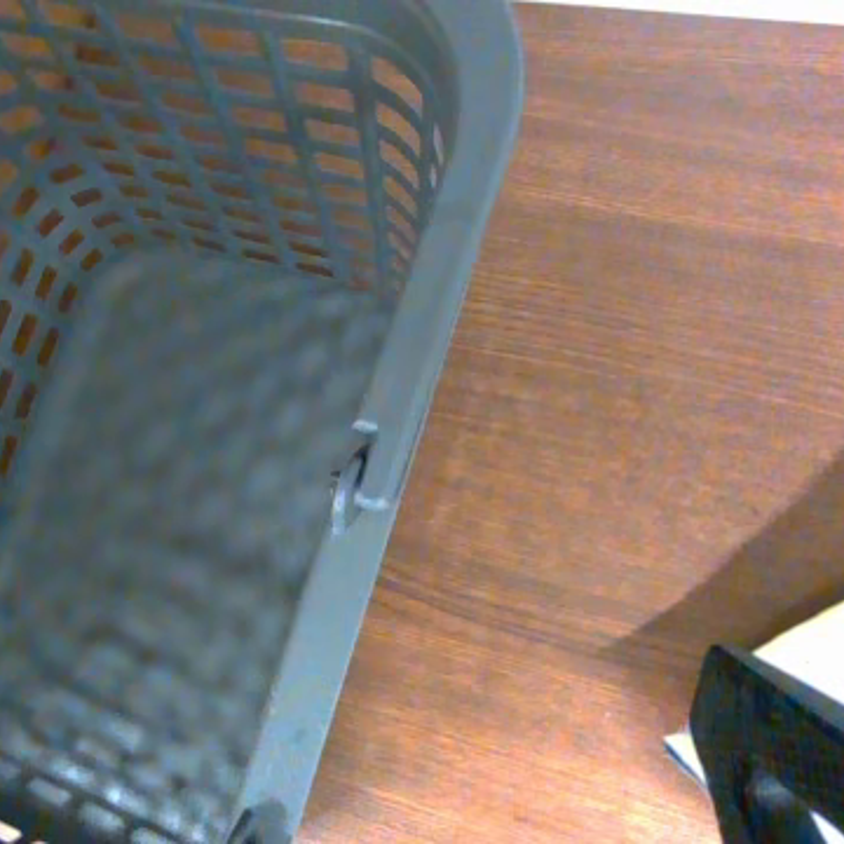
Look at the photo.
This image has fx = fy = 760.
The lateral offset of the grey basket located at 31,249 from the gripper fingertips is 17.4 cm to the left.
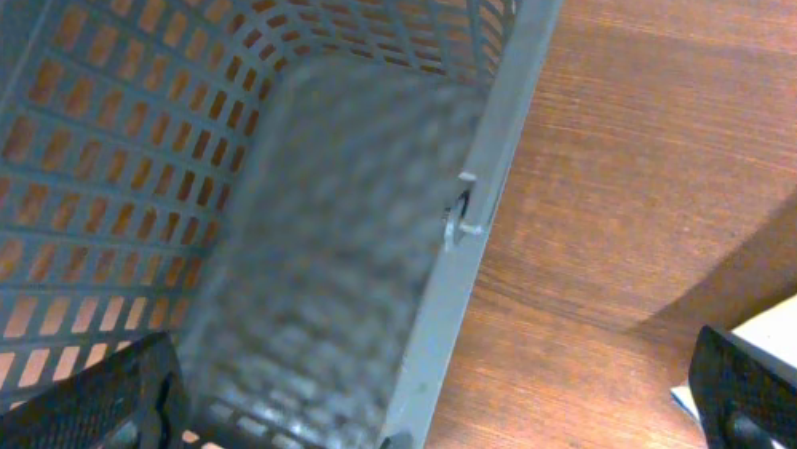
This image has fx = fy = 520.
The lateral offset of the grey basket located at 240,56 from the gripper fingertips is 17.4 cm to the left.
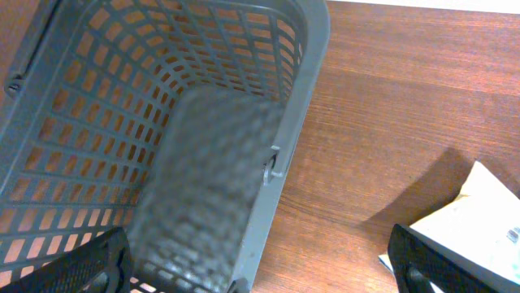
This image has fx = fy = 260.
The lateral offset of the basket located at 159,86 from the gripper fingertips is 17.4 cm to the left.
